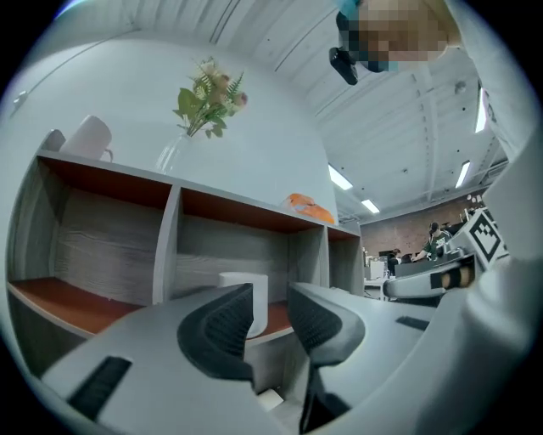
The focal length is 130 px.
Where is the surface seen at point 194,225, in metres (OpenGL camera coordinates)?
(-0.169, -0.017, -0.256)

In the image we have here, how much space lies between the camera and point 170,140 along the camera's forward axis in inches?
10.12

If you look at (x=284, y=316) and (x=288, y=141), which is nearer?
(x=284, y=316)

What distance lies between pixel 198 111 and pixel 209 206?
202mm

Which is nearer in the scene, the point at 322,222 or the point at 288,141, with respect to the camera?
the point at 322,222

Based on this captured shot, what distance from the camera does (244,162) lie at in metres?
0.379

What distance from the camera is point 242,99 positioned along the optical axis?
0.220 metres

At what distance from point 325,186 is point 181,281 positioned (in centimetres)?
70.1

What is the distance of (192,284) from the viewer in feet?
0.736

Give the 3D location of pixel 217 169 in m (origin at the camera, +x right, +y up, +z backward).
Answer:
(-0.148, 0.132, -0.322)

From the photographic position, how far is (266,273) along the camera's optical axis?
0.330 metres

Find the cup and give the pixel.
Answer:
(260,297)

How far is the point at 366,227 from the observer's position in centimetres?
496.7

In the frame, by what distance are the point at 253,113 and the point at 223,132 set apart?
0.227 metres

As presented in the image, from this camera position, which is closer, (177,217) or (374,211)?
(177,217)

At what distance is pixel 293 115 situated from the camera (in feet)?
2.264

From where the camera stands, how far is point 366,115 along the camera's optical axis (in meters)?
1.267

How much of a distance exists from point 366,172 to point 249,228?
325.7 cm
